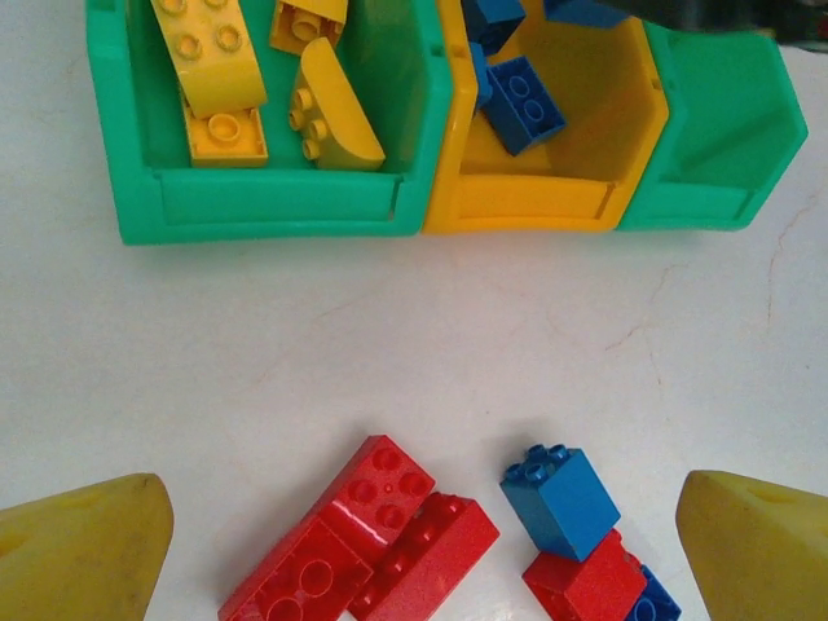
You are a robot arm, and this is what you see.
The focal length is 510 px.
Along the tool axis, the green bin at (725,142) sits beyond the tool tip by 28 cm.
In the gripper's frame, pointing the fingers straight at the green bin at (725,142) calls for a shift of 20 cm to the right and 3 cm up.
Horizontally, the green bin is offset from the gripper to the right.
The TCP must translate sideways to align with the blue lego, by 6 cm to the right.
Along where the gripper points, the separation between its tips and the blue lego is 10 cm.
